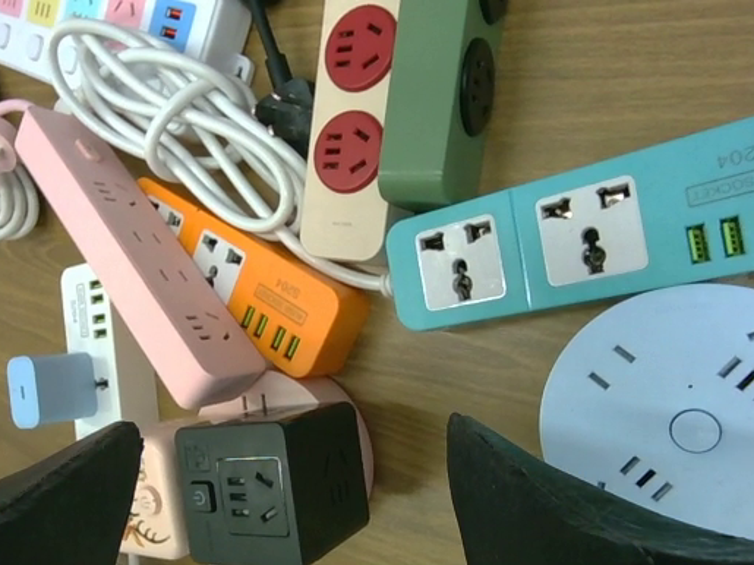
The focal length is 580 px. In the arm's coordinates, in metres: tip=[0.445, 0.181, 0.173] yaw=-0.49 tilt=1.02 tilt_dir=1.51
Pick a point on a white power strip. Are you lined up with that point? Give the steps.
White power strip: at (8, 32)
Where the gripper would land, going straight down: (472, 399)
Gap right in the picture ≈ -0.302 m
Gap up in the picture ≈ 0.248 m
Picture right, in the arm's axes = (cos(yaw), sin(yaw)) = (cos(-0.49), sin(-0.49)) = (0.882, -0.471)
Picture up, in the arm's axes = (-sin(yaw), cos(yaw)) = (0.471, 0.882)
Move = gap right × picture right + gap up × picture up = -0.302 × (0.882, -0.471) + 0.248 × (0.471, 0.882) = (-0.150, 0.361) m
Target = tip + move = (0.445, 0.181) + (-0.150, 0.361) = (0.295, 0.542) m
Length of the move = √((-0.150)² + 0.361²) = 0.391 m
Lined up (within 0.02 m)? 0.391 ≥ 0.02, so no
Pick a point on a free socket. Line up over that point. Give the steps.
Free socket: at (593, 237)
Where the gripper would land, going straight down: (472, 399)
Gap right in the picture ≈ 0.056 m
Gap up in the picture ≈ 0.061 m
Picture right, in the arm's axes = (cos(yaw), sin(yaw)) = (cos(-0.49), sin(-0.49)) = (0.882, -0.471)
Picture up, in the arm's axes = (-sin(yaw), cos(yaw)) = (0.471, 0.882)
Move = gap right × picture right + gap up × picture up = 0.056 × (0.882, -0.471) + 0.061 × (0.471, 0.882) = (0.078, 0.027) m
Target = tip + move = (0.445, 0.181) + (0.078, 0.027) = (0.523, 0.208) m
Length of the move = √(0.078² + 0.027²) = 0.083 m
Lined up before the move (within 0.02 m)? 0.083 ≥ 0.02, so no
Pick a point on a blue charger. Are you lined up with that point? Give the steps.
Blue charger: at (53, 388)
Where the gripper would land, going straight down: (472, 399)
Gap right in the picture ≈ -0.230 m
Gap up in the picture ≈ 0.004 m
Picture right, in the arm's axes = (cos(yaw), sin(yaw)) = (cos(-0.49), sin(-0.49)) = (0.882, -0.471)
Picture up, in the arm's axes = (-sin(yaw), cos(yaw)) = (0.471, 0.882)
Move = gap right × picture right + gap up × picture up = -0.230 × (0.882, -0.471) + 0.004 × (0.471, 0.882) = (-0.201, 0.112) m
Target = tip + move = (0.445, 0.181) + (-0.201, 0.112) = (0.244, 0.293) m
Length of the move = √((-0.201)² + 0.112²) = 0.230 m
Lined up (within 0.02 m)? 0.230 ≥ 0.02, so no
